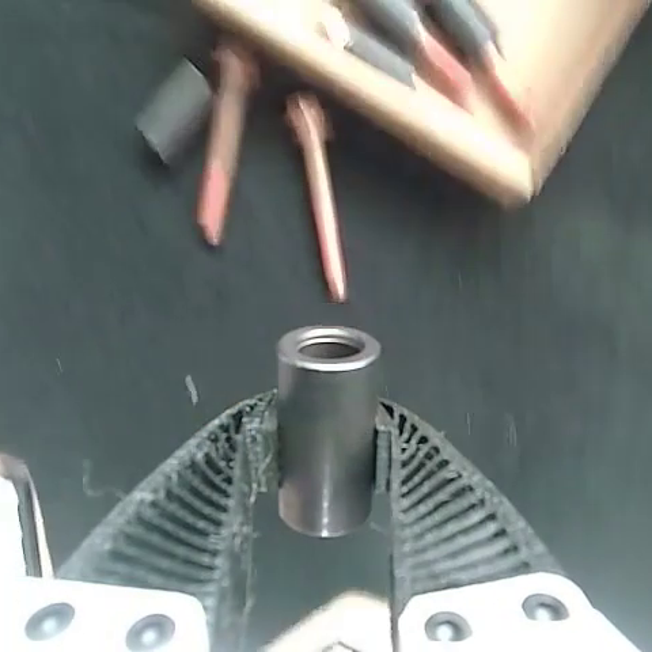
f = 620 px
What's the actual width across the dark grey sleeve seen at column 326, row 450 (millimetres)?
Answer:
19 mm.
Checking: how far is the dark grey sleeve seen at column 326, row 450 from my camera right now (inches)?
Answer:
4.6 in.
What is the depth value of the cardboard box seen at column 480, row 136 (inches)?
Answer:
9.4 in.
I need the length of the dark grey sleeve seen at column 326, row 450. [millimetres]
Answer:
42 mm.
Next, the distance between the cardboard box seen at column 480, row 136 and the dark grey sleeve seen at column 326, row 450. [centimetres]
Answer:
16.6 cm.
